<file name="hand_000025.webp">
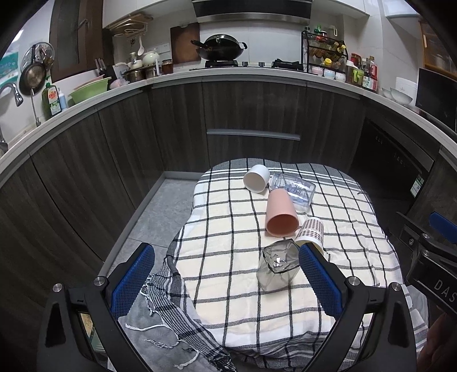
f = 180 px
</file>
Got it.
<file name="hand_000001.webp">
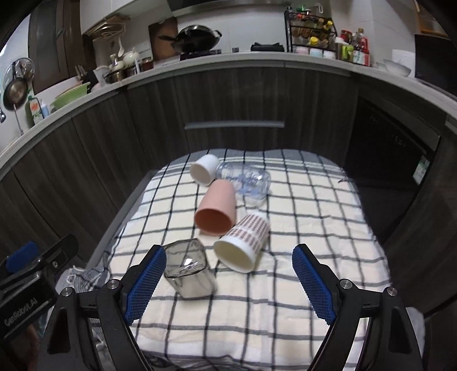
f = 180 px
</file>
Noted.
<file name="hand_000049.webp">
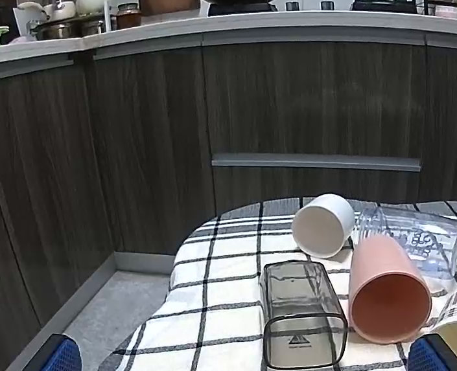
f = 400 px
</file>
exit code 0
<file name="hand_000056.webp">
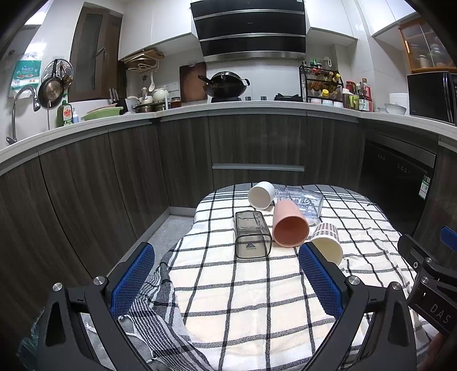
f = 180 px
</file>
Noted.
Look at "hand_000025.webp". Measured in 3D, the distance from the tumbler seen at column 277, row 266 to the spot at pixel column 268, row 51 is 156.6 centimetres.
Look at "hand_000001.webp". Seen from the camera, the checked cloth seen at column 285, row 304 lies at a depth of 23.0 centimetres.
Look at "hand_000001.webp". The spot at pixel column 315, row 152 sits 101.9 centimetres from the camera.
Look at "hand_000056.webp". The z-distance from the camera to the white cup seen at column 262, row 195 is 47.4 centimetres.
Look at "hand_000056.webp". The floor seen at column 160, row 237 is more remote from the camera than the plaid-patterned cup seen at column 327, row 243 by 91.3 centimetres.
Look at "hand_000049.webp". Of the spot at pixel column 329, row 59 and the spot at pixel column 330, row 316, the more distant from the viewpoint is the spot at pixel column 329, row 59.
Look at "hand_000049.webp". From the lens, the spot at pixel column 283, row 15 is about 95.7 centimetres away.
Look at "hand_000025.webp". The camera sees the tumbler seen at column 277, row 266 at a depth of 25.2 centimetres.
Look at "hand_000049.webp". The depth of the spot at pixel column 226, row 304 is 40.0 centimetres.
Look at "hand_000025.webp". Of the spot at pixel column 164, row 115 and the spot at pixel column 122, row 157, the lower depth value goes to the spot at pixel column 122, row 157.
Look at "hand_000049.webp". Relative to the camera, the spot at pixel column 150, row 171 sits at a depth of 124.0 centimetres.
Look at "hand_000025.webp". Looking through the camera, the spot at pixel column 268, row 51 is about 107.9 centimetres away.
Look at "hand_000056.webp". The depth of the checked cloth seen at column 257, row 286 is 25.7 centimetres.
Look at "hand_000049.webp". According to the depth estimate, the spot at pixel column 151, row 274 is 139.1 centimetres from the camera.
